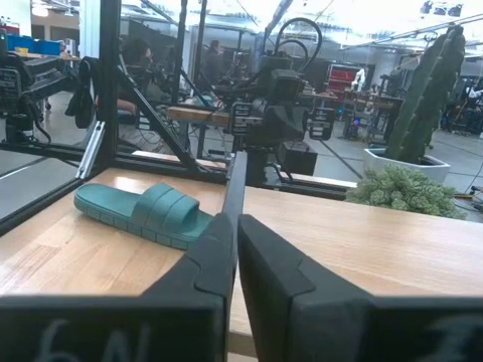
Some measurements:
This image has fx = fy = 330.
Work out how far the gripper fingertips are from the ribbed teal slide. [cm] 37.3 cm
